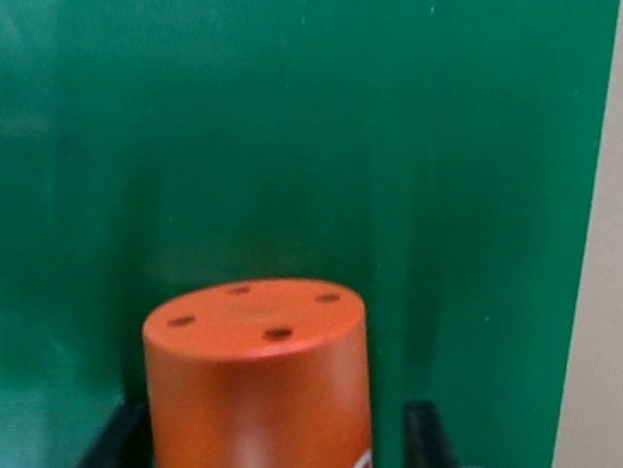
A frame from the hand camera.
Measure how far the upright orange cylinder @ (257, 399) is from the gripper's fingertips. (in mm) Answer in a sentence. The gap between the jaw tips and the upright orange cylinder @ (257, 399) is about 59 mm.
